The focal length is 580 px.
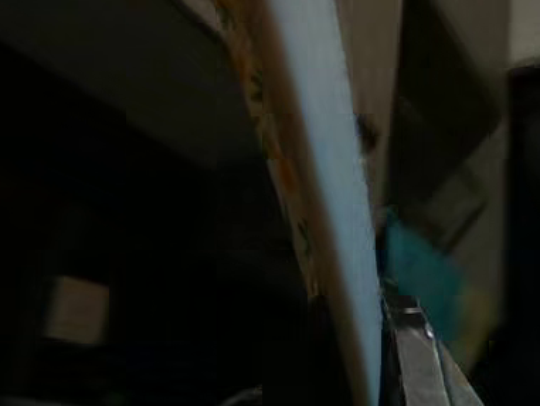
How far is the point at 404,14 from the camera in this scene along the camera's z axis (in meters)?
0.872

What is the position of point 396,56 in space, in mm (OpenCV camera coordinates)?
(183, -212, 820)

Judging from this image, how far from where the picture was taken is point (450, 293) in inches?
36.48

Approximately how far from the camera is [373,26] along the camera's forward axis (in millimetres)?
785

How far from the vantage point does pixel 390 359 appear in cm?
7.4

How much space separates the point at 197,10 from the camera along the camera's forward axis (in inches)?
22.42

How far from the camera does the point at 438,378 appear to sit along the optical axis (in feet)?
0.230

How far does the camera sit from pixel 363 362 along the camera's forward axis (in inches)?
2.82

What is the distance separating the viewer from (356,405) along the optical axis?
0.231 feet

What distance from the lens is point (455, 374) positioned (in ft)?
0.235
